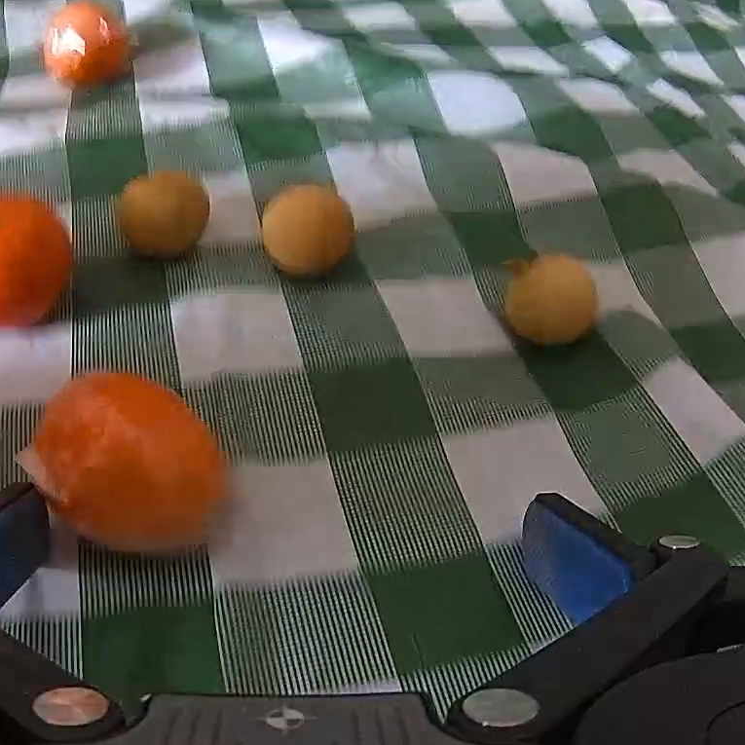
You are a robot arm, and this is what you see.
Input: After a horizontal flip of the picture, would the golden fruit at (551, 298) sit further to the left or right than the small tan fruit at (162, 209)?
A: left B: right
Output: A
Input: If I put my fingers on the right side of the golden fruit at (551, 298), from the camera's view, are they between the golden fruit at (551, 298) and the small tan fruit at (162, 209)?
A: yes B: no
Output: B
